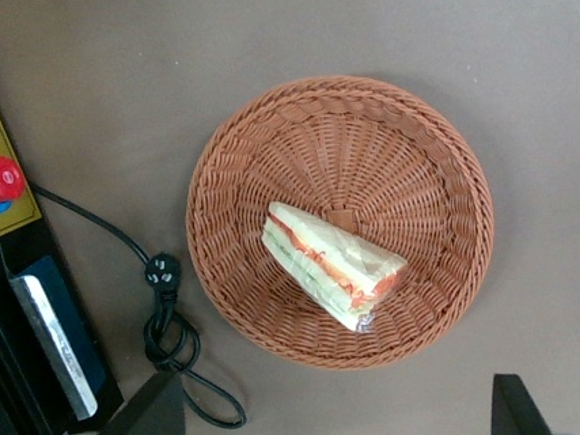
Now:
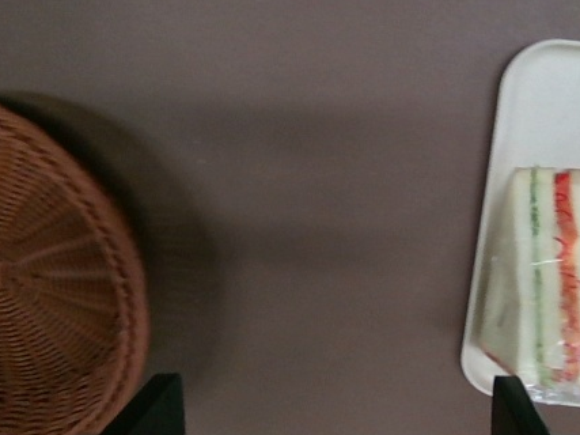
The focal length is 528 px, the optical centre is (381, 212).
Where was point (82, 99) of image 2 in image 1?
[377, 67]
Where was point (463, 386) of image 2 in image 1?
out of view
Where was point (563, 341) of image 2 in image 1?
out of view
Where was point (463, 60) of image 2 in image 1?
out of view
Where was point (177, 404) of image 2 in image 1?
on the gripper
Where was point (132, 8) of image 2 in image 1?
out of view
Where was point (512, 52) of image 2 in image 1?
out of view
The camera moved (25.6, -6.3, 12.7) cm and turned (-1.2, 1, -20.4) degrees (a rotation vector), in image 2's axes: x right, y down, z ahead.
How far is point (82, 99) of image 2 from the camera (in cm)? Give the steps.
Match in image 1: (377, 67)
Lens distortion: small
Corrected for the turn = (377, 67) rotated by (1.2, -1, 20.4) degrees = (421, 61)
Parallax in x = 421 - 82 = 339 px
Pixels from centre = 421 - 381 = 40 px
Depth = (focal length * move right - pixels from centre * move ahead) / parallax = (528 * 25.6 - 40 * 12.7) / 339 = (13516.8 - 508) / 339 = 13008.8 / 339 = 38.4 cm
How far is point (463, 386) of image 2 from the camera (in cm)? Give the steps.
Match in image 1: out of view, so can't triangulate
Depth by eye ≈ 42.1 cm
